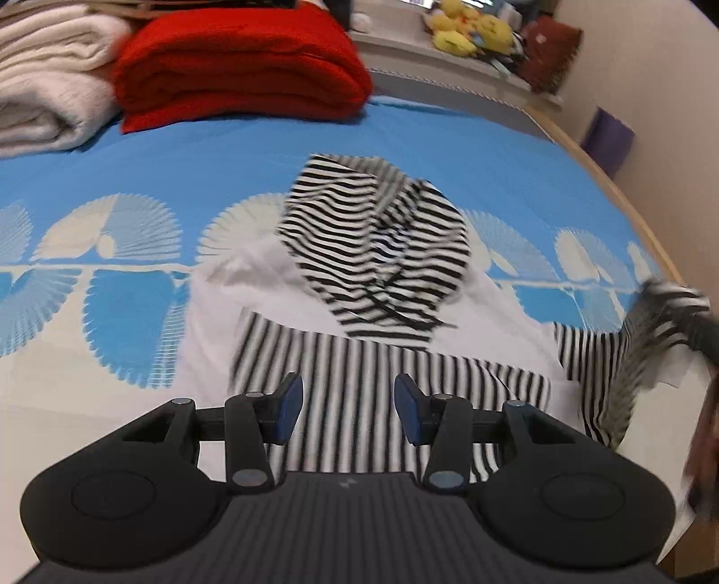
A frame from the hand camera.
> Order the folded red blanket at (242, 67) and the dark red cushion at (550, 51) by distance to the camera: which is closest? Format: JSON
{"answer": "folded red blanket"}
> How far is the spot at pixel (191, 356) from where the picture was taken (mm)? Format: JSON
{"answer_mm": 309}
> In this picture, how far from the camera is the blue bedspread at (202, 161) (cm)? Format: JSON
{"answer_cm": 51.7}
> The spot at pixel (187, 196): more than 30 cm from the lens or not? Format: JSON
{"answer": true}
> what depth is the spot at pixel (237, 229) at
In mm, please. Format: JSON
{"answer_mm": 440}
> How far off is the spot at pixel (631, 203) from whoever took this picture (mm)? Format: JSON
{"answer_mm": 746}
